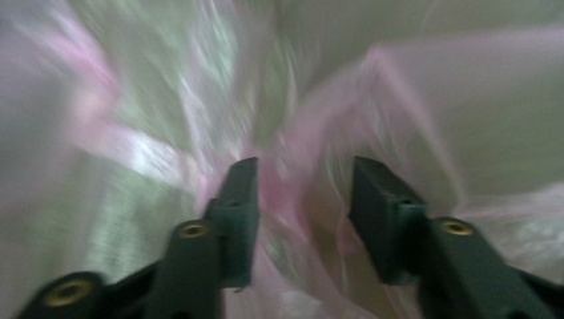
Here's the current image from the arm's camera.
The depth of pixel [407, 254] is 7.7 cm.
